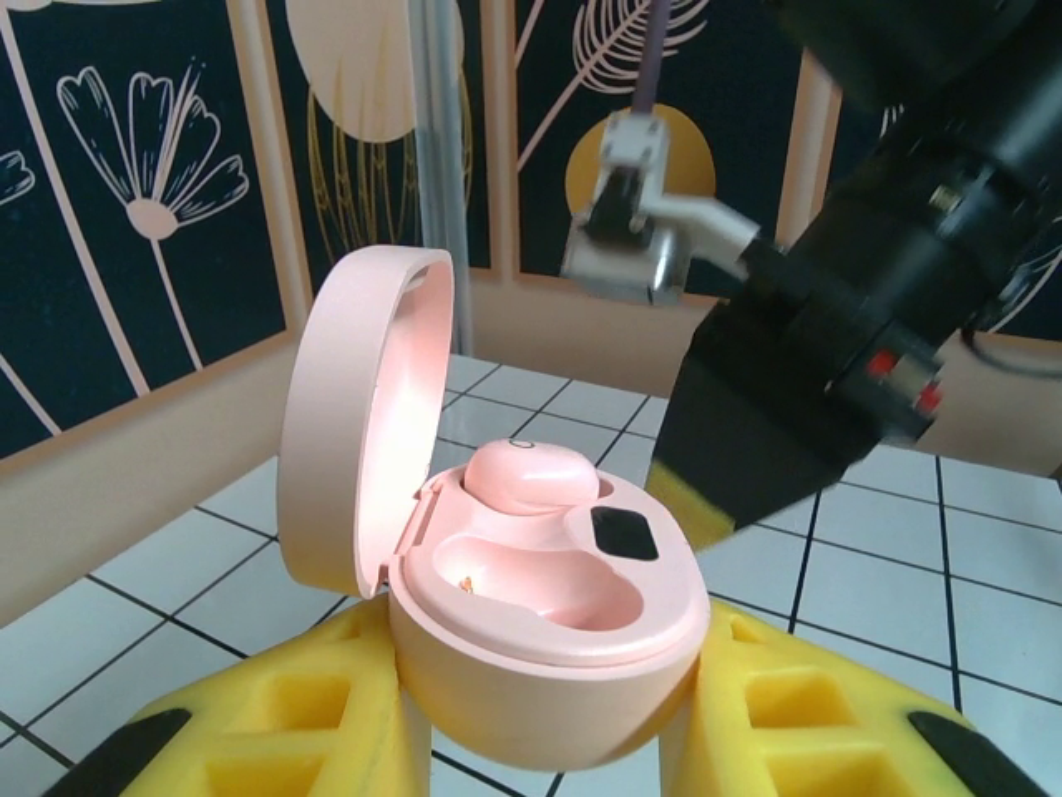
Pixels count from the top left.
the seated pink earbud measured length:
0.8 inches
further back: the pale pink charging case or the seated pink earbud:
the seated pink earbud
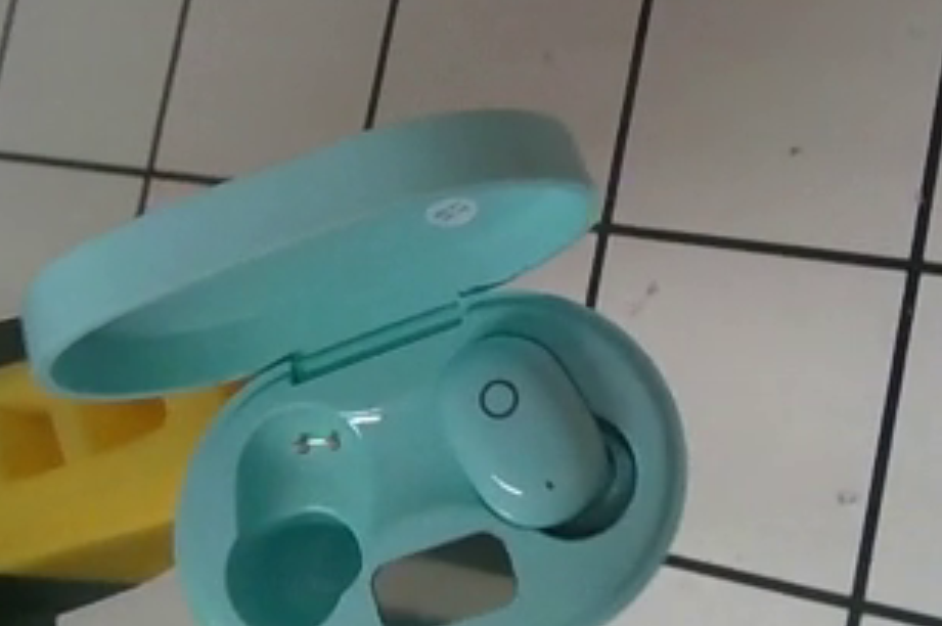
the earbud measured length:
0.8 inches
